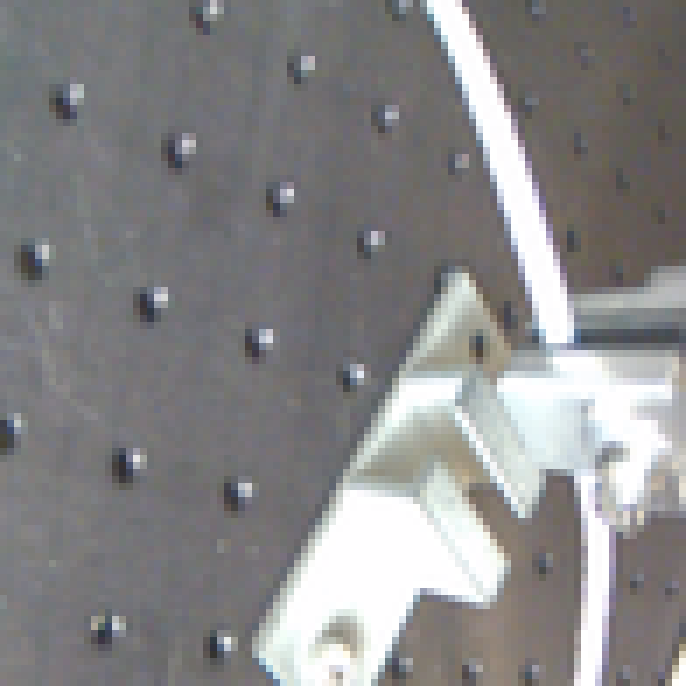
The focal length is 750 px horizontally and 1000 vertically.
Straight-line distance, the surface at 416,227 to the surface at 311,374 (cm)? 4.1
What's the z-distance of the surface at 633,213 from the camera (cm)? 23.7
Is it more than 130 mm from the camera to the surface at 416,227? yep
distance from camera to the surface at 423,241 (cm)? 18.4
